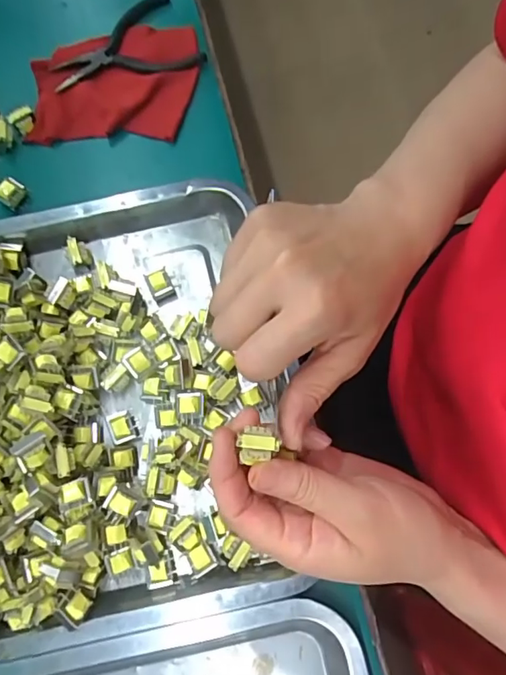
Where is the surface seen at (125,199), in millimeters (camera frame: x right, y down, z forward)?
(-93, -100, 368)

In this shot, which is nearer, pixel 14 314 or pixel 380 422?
pixel 14 314

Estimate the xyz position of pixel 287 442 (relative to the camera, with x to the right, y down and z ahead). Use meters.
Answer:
(0.016, 0.049, 0.233)

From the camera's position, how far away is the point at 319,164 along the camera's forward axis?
179.4 cm

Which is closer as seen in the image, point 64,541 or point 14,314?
point 64,541

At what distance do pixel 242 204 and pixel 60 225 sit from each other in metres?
0.133

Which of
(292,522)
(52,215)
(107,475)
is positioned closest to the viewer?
(292,522)

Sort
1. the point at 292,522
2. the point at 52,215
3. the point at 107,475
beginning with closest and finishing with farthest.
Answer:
the point at 292,522, the point at 107,475, the point at 52,215

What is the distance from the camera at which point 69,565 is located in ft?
0.919

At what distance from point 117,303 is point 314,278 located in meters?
0.174

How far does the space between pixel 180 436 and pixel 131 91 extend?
0.922ft

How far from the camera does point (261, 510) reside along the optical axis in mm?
239

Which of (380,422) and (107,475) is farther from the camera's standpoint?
(380,422)

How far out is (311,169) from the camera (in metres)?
1.793

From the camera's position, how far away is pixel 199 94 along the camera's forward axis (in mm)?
420

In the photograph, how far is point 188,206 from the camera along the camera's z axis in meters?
0.374

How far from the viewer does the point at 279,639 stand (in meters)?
0.303

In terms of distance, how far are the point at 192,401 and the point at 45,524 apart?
115mm

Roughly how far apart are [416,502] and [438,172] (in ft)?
0.594

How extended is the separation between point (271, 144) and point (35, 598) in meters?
1.614

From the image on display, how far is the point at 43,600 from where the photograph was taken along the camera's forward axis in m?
0.275

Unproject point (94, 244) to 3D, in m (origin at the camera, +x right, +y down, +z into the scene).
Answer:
(-0.120, -0.070, 0.381)

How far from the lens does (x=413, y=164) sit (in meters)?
0.297
